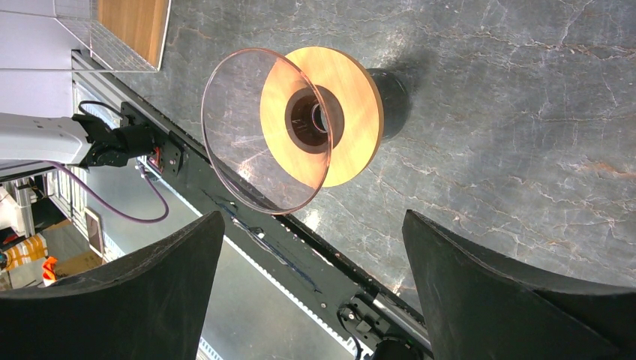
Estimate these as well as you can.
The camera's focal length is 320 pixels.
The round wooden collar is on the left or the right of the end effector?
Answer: right
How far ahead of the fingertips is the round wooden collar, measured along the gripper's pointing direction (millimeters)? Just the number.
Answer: 143
